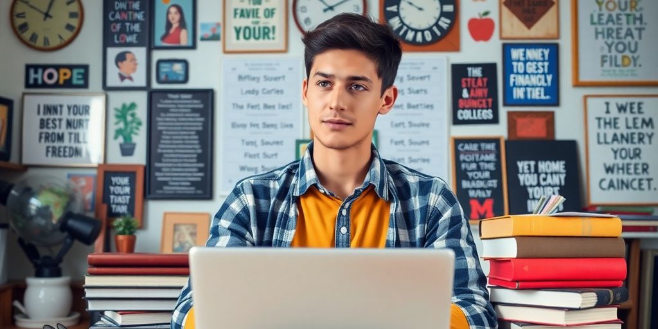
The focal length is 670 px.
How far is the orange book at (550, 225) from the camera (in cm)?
130.4
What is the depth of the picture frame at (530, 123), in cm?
272.5
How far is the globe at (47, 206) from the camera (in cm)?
241.0
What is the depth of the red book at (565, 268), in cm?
129.7
